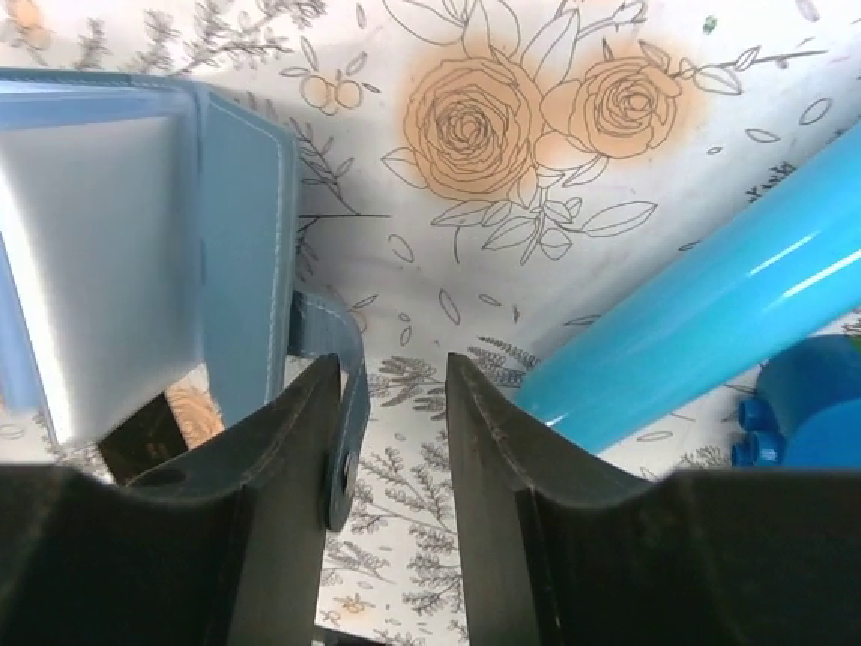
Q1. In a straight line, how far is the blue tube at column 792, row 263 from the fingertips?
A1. 4 inches

